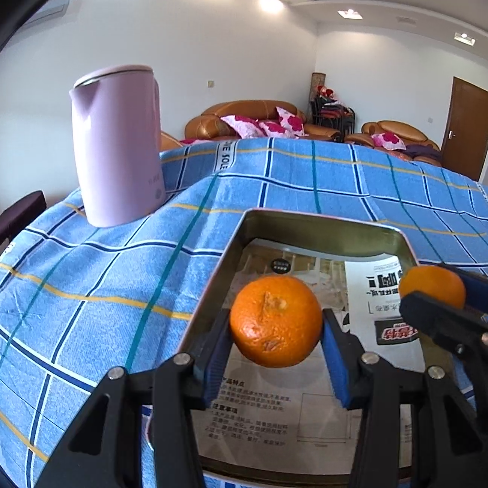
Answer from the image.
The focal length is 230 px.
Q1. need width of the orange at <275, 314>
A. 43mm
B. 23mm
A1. A

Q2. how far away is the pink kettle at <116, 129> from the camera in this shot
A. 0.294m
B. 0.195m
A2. B

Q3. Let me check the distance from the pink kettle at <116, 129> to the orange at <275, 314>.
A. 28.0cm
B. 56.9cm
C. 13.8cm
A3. A

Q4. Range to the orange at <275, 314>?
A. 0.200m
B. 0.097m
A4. B

